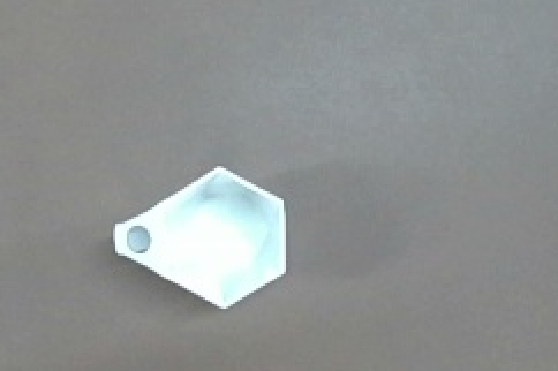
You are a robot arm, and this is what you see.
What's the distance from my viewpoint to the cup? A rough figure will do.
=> 64 cm
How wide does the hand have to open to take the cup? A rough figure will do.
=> 10 cm
